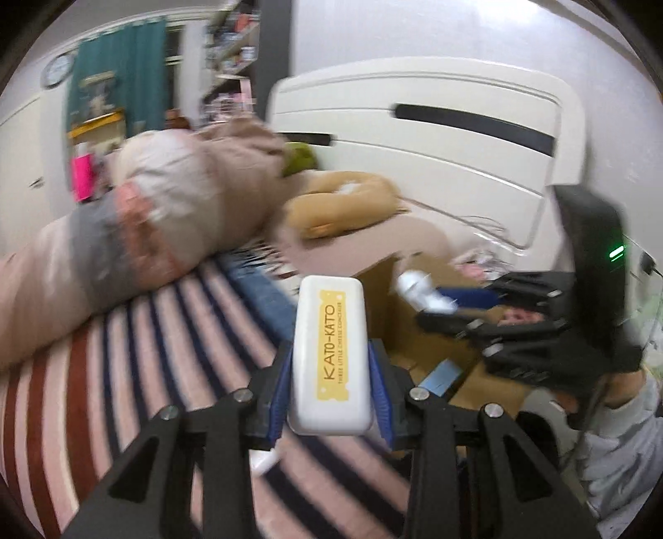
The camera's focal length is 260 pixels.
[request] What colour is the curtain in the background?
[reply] teal
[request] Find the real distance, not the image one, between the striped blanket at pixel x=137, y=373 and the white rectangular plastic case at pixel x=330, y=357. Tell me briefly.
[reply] Just about 42.3 cm.
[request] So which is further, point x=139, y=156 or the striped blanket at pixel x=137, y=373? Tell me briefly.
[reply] It would be point x=139, y=156.
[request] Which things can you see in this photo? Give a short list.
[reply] bed, headboard, striped bedding, pillows, cardboard box, white case, grippers, curtain, clock
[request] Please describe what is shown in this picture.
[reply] A black gripper holds a small white case with a yellow label above a bed with striped bedding, while a second gripper is held over an open cardboard box on the right.
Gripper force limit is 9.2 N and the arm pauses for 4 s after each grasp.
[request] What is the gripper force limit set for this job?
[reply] 9.2 N
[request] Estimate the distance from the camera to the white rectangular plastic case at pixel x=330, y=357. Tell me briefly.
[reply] 11.3 cm or so.
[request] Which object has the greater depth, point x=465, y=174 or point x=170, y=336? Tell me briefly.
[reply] Point x=465, y=174 is the more distant one.
